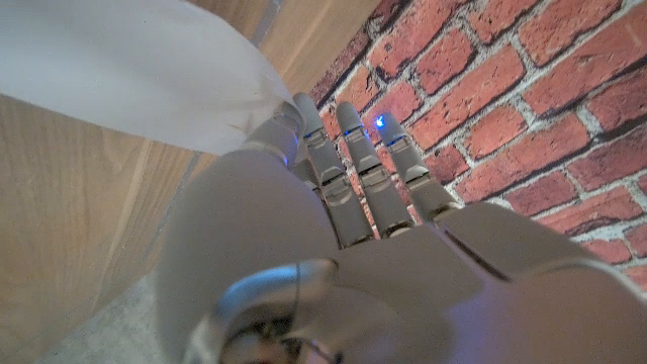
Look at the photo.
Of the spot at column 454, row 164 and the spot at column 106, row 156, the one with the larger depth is the spot at column 454, row 164.
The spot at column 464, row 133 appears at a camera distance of 16 inches.
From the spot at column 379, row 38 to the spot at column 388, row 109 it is 4 inches.
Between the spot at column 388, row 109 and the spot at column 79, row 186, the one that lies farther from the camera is the spot at column 388, row 109.
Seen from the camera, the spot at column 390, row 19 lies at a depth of 15 inches.
